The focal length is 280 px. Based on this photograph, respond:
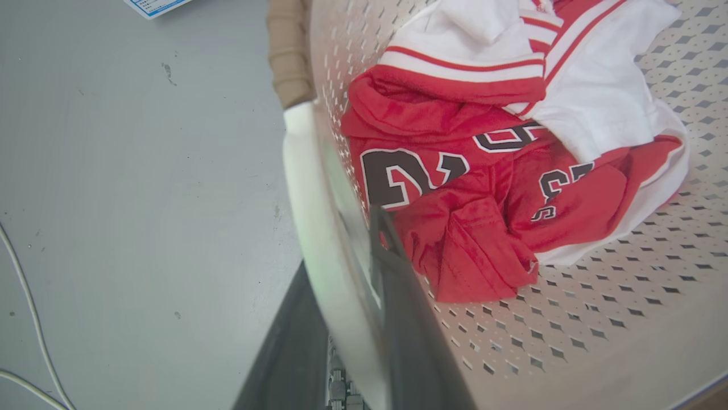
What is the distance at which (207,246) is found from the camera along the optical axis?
18.37 inches

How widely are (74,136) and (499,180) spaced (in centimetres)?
63.5

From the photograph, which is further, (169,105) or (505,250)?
(169,105)

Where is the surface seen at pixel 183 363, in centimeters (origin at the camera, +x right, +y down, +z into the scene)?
(-31.6, 29.6, 47.7)

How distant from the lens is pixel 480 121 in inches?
7.96

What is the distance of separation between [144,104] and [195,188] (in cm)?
16.2

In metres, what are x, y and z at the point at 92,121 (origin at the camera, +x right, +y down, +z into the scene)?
(-0.449, -0.124, 0.441)

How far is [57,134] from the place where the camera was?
1.437 feet

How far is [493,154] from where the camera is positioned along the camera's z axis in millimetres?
209

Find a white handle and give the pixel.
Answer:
[304, 171]

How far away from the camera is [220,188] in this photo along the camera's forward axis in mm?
464

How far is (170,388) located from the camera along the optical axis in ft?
1.569

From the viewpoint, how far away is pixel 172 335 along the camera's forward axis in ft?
1.551

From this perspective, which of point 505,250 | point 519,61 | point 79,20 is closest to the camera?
point 519,61

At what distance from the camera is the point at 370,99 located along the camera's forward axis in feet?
0.635

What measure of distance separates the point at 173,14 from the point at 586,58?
56.5 cm

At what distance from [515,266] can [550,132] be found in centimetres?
10.6

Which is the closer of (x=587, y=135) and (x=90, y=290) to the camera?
(x=587, y=135)
